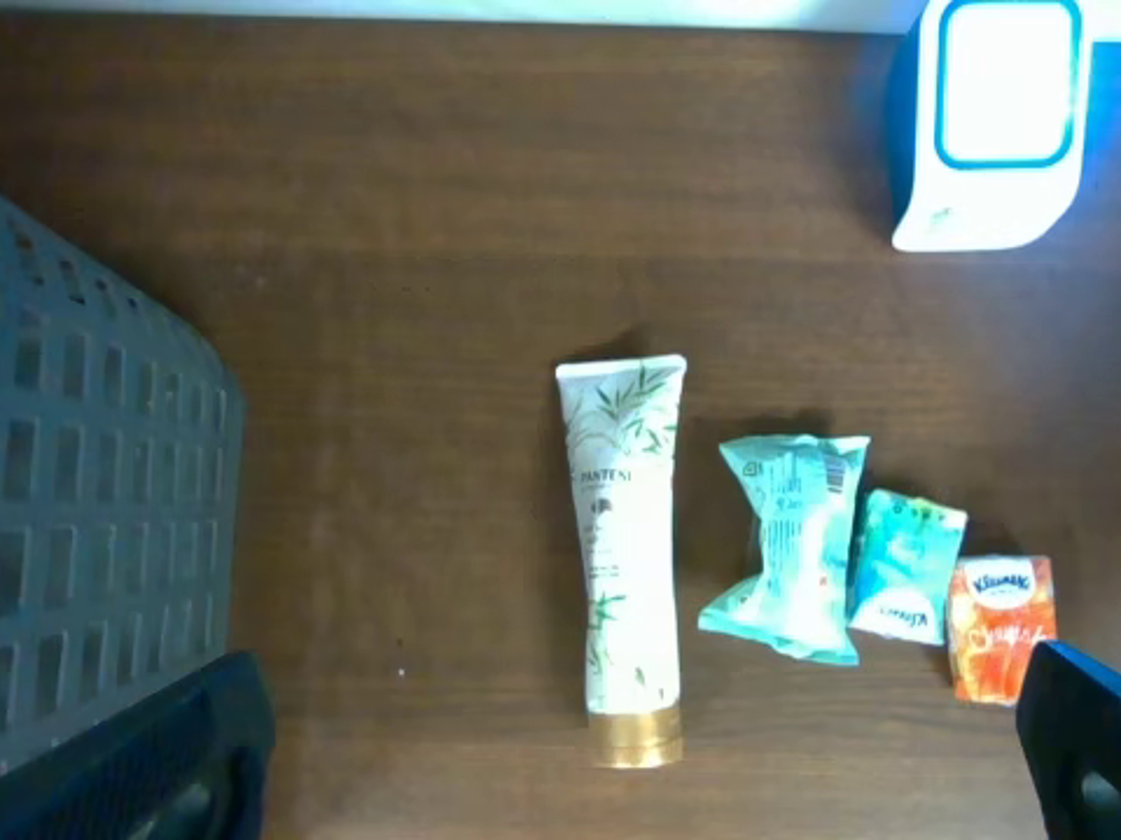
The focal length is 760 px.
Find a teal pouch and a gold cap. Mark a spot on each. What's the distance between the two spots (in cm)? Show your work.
Teal pouch: pixel (781, 610), depth ≈ 38.4 cm
Gold cap: pixel (636, 738), depth ≈ 37.8 cm
Gap across the image ≈ 9.6 cm
Depth gap = 38.4 - 37.8 = 0.6 cm
Distance = √(gap across the image² + depth gap²) = √(9.6² + 0.6²) = 9.6 cm
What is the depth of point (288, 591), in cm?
42.6
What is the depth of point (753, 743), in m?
0.421
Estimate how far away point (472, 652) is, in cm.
42.4
